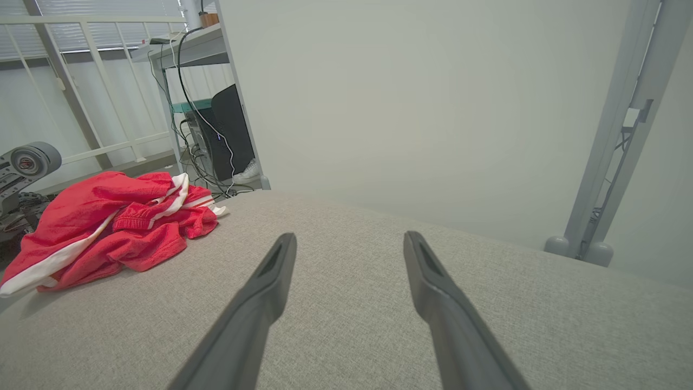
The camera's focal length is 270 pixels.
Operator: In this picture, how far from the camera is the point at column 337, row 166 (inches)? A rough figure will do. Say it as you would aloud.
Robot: thirty-two inches
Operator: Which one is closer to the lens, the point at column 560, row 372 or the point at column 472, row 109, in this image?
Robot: the point at column 560, row 372
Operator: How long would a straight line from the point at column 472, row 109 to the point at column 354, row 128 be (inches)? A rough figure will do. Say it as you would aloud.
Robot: twelve inches
